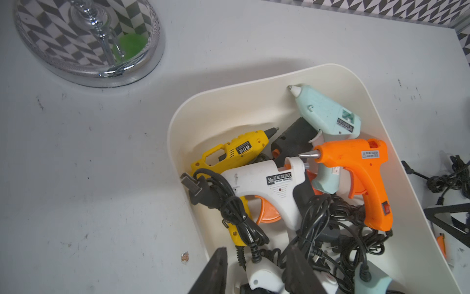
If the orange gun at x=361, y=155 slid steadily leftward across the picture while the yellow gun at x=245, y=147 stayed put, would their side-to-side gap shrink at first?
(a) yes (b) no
a
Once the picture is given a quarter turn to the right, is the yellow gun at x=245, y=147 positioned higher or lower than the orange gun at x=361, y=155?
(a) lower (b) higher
b
